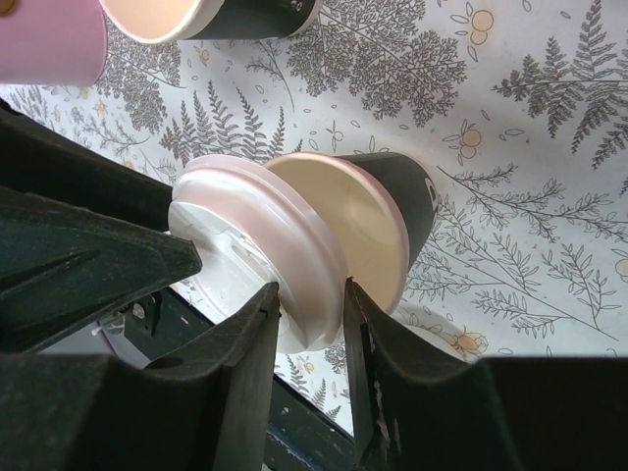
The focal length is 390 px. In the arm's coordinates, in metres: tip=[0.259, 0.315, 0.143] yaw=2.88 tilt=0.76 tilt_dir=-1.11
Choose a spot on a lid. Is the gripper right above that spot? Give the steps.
Lid: at (256, 233)
Going straight down, the gripper lands at: (310, 289)
Error right in the image ≈ -0.010 m
Error up in the image ≈ 0.026 m
Image right, in the arm's axes = (cos(yaw), sin(yaw)) = (cos(2.88), sin(2.88)) = (-0.966, 0.259)
Image up, in the arm's axes = (-sin(yaw), cos(yaw)) = (-0.259, -0.966)
Move = error right × image right + error up × image up = -0.010 × (-0.966, 0.259) + 0.026 × (-0.259, -0.966) = (0.003, -0.028) m
New position = tip + move = (0.259, 0.315) + (0.003, -0.028) = (0.262, 0.287) m
Distance to move = √(0.003² + (-0.028)²) = 0.028 m
Lined up (within 0.02 m)? 0.028 ≥ 0.02, so no
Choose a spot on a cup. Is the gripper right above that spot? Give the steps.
Cup: at (151, 22)
Going straight down, the gripper lands at: (310, 289)
Error right in the image ≈ -0.108 m
Error up in the image ≈ 0.107 m
Image right, in the arm's axes = (cos(yaw), sin(yaw)) = (cos(2.88), sin(2.88)) = (-0.966, 0.259)
Image up, in the arm's axes = (-sin(yaw), cos(yaw)) = (-0.259, -0.966)
Move = error right × image right + error up × image up = -0.108 × (-0.966, 0.259) + 0.107 × (-0.259, -0.966) = (0.077, -0.131) m
New position = tip + move = (0.259, 0.315) + (0.077, -0.131) = (0.336, 0.184) m
Distance to move = √(0.077² + (-0.131)²) = 0.152 m
Lined up (within 0.02 m)? 0.152 ≥ 0.02, so no
